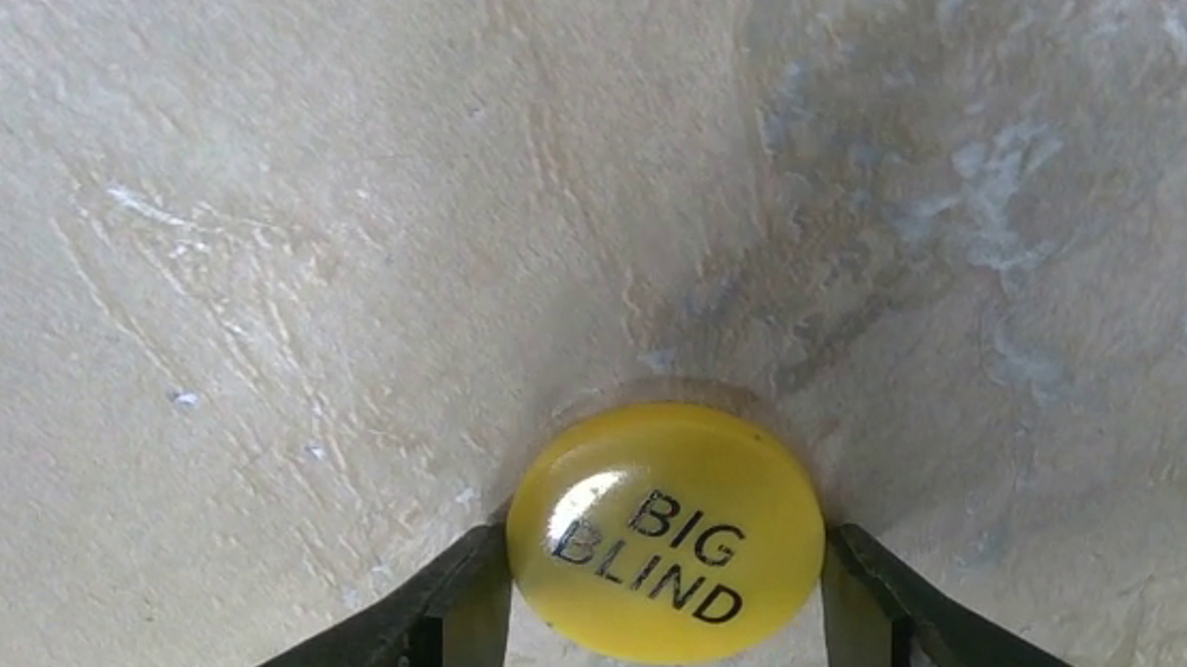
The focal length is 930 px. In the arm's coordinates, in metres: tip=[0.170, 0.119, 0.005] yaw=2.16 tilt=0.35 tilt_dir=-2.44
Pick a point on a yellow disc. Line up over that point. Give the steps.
Yellow disc: pixel (661, 514)
Going straight down, the gripper lands at: (666, 543)
Error right in the image ≈ 0.000 m
Error up in the image ≈ 0.011 m
Image right, in the arm's axes = (cos(yaw), sin(yaw)) = (cos(2.16), sin(2.16)) = (-0.556, 0.831)
Image up, in the arm's axes = (-sin(yaw), cos(yaw)) = (-0.831, -0.556)
Move = error right · image right + error up · image up = 0.000 · (-0.556, 0.831) + 0.011 · (-0.831, -0.556) = (-0.009, -0.006) m
New position = tip + move = (0.170, 0.119) + (-0.009, -0.006) = (0.161, 0.113) m
Length of the move = √((-0.009)² + (-0.006)²) = 0.011 m
Lined up already (within 0.02 m)? 0.011 < 0.02, so yes
